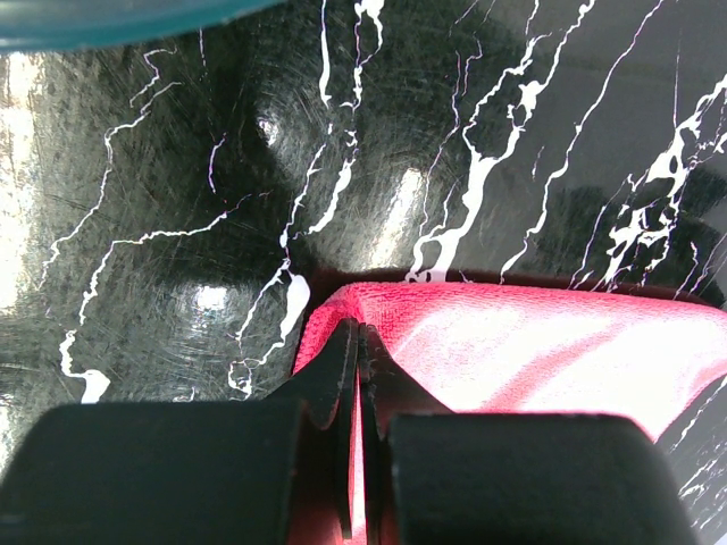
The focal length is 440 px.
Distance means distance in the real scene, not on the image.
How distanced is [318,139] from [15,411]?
0.423 ft

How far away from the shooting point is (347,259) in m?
0.157

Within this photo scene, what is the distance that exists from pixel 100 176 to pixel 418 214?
0.324 feet

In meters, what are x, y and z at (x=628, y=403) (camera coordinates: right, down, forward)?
(0.148, 0.071, 0.246)

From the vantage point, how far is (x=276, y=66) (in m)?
0.118

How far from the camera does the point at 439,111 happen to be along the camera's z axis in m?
0.142

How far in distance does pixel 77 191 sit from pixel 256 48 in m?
0.060

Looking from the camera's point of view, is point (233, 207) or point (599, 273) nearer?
point (233, 207)

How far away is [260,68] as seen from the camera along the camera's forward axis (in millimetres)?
117

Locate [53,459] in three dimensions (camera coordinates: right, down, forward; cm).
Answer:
(-2.2, 1.3, 3.1)

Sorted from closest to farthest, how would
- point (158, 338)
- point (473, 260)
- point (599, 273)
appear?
1. point (158, 338)
2. point (473, 260)
3. point (599, 273)

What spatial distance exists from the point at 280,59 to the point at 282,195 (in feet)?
0.126

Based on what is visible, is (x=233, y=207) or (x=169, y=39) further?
(x=233, y=207)

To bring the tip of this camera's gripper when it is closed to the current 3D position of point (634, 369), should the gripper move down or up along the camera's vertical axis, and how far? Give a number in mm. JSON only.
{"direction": "down", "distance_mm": 29}

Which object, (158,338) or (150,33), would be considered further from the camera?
(158,338)

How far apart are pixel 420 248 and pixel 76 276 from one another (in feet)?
0.367

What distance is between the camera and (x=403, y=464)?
0.039 metres

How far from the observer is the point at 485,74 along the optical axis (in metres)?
0.141

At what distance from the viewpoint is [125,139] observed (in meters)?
0.113

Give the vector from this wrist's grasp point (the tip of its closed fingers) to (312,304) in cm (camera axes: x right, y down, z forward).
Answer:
(-1.7, -0.9, 1.2)

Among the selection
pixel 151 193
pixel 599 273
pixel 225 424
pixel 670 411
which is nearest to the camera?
pixel 225 424

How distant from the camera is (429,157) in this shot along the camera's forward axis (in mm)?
149

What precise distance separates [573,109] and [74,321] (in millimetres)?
182

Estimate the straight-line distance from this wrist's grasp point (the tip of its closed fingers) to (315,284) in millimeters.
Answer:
24

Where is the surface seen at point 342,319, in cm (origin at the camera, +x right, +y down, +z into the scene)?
(-0.7, 1.4, 14.2)

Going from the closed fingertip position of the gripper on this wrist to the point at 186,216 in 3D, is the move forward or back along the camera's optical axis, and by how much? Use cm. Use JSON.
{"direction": "back", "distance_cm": 2.0}

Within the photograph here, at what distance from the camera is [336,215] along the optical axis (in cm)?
14.7
